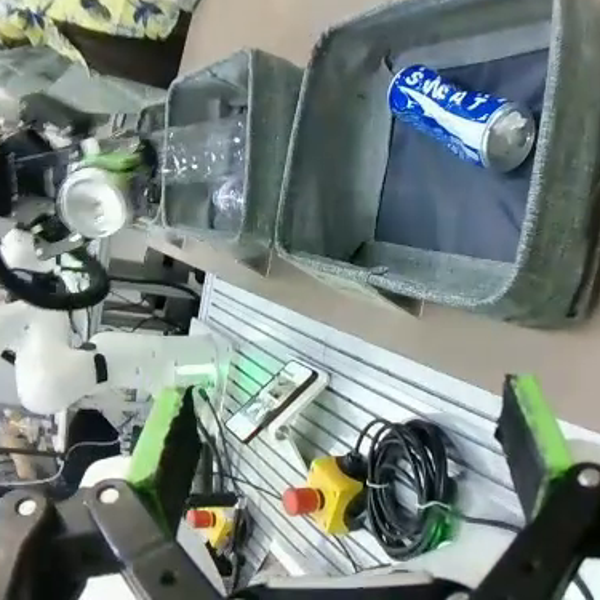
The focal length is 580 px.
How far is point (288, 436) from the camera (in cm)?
77.7
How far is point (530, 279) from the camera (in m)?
0.305
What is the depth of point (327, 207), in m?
0.548
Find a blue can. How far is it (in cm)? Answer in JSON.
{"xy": [485, 128], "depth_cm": 37.6}
